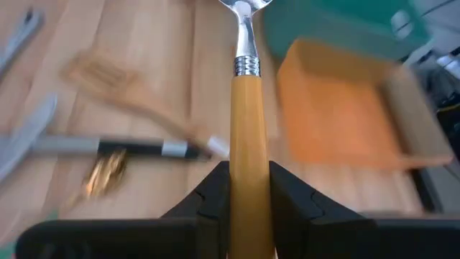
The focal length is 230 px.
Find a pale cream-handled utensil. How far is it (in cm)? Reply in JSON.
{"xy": [251, 245], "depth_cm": 8.0}
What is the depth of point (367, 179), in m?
0.369
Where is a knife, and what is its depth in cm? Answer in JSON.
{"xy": [23, 137], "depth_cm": 22.7}
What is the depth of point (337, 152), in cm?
36.9
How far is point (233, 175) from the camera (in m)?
0.089
